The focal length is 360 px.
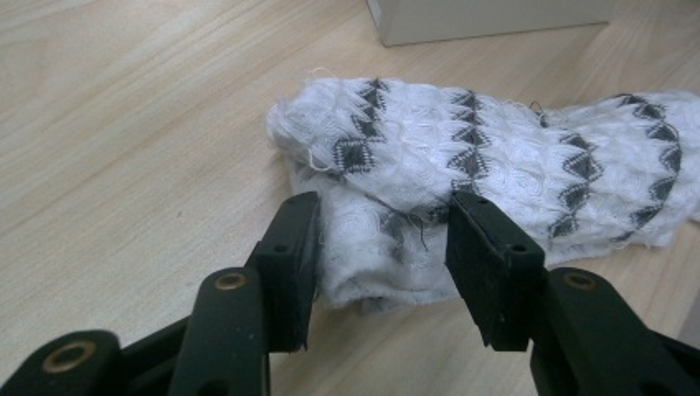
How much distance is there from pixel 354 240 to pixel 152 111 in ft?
0.333

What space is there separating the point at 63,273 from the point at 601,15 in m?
0.283

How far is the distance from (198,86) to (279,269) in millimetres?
108

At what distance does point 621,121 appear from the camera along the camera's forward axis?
0.124 m

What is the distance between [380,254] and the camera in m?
0.090

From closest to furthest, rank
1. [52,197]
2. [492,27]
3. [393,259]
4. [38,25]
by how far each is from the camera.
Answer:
[393,259] < [52,197] < [38,25] < [492,27]

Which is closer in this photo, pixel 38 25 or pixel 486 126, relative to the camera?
pixel 486 126

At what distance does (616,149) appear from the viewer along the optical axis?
0.380 ft

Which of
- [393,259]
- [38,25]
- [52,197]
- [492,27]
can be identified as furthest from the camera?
[492,27]

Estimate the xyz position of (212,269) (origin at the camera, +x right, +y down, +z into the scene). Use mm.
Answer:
(-48, 25, 124)

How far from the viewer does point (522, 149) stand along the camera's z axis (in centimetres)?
10.8

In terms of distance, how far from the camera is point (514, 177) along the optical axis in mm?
102

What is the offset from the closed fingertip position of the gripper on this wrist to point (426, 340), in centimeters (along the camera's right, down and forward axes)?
(1.7, 4.2, 1.0)

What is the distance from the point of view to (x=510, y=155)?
10.5 cm

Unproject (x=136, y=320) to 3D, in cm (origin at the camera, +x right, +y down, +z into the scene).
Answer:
(-6.9, 3.9, 11.4)

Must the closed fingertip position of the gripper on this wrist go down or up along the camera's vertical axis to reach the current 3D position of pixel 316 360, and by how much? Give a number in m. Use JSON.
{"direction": "down", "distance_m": 0.046}

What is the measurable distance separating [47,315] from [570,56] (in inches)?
9.93

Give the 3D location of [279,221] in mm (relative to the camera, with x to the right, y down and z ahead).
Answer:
(-17, 6, 84)

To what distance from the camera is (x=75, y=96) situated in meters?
0.136

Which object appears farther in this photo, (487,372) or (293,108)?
(487,372)

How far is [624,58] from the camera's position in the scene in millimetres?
196

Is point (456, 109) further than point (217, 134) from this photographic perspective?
No

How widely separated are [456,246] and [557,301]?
0.029 m

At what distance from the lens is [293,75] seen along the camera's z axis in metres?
0.156

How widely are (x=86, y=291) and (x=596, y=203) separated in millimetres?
165

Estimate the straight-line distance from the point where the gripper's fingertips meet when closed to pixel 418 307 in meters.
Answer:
0.038

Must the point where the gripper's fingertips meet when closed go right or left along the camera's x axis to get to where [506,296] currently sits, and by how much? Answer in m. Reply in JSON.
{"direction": "right", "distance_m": 0.021}
